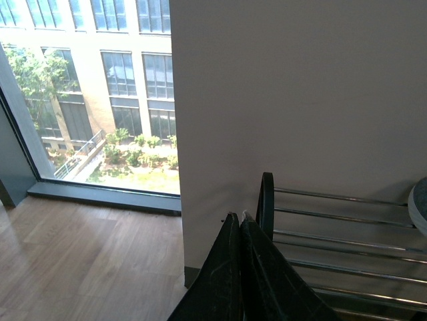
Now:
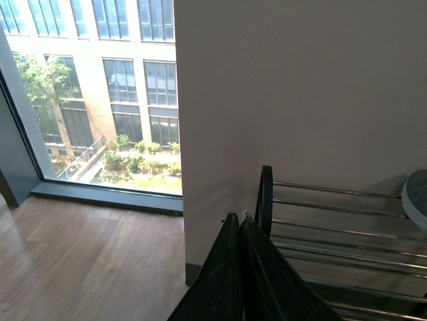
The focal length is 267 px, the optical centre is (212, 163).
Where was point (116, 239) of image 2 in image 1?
[114, 241]
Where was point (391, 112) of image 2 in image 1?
[397, 119]
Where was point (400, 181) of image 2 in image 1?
[407, 187]
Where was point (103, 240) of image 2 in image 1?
[101, 241]
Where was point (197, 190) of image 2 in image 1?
[197, 196]
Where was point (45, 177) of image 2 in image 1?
[41, 177]
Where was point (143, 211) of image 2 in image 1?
[142, 212]
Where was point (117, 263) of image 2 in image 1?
[115, 266]
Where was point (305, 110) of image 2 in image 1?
[309, 117]
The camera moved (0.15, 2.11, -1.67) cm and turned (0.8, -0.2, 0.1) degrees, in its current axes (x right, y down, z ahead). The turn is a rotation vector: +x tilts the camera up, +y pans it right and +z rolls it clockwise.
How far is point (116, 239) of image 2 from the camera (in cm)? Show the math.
Same point in image 1: (114, 241)
Lens distortion: small
Without the rotation = (114, 241) rotated by (-0.8, 0.2, -0.1) degrees = (115, 245)
Shift in y = 245 - 239 = 6 px, too small to triangulate
Depth: about 110.5 cm
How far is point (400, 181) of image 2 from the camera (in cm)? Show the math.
Same point in image 1: (407, 187)
Lens distortion: small
Without the rotation = (407, 187) rotated by (-0.8, 0.2, -0.1) degrees = (409, 190)
Shift in x = 409 - 400 = 9 px, too small to triangulate
Depth: about 51.6 cm
